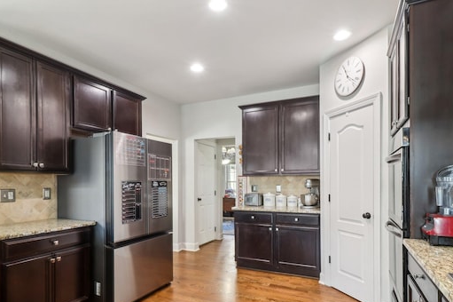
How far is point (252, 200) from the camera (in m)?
4.371
